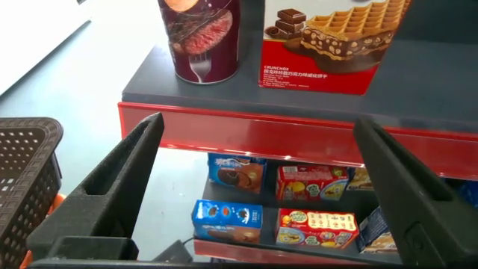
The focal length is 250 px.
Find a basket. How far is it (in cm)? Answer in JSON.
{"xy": [30, 134], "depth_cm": 28.3}
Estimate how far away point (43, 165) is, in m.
0.250
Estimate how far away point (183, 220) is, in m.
1.021
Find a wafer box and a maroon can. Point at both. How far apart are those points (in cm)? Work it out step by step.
Wafer box: at (329, 36), depth: about 18.5 cm
Maroon can: at (202, 21), depth: about 19.3 cm
Offset across the image: about 9.9 cm
Depth offset = 19.3 - 18.5 = 0.8 cm
Distance = sqrt(offset across the image^2 + depth offset^2) = sqrt(9.9^2 + 0.8^2) = 9.9 cm
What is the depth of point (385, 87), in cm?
23.0
